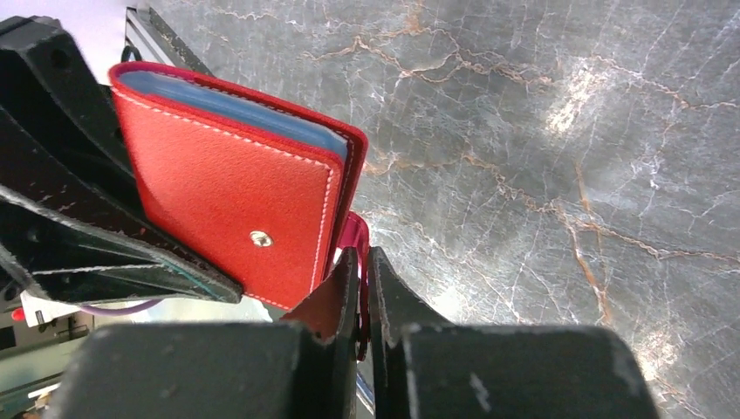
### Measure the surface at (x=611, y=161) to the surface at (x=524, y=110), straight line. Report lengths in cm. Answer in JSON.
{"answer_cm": 4.5}

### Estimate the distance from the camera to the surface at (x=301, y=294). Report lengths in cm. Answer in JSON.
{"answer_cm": 15.9}

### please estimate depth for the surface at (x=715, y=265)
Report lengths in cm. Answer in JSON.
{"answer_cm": 13.7}

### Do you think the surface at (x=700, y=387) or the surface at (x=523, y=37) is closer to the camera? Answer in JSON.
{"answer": "surface at (x=700, y=387)"}

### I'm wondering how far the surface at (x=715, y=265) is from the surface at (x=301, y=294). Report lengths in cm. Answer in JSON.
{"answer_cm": 15.8}

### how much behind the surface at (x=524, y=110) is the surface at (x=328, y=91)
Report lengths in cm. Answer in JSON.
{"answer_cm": 9.6}

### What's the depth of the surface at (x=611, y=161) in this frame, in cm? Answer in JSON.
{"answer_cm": 15.6}

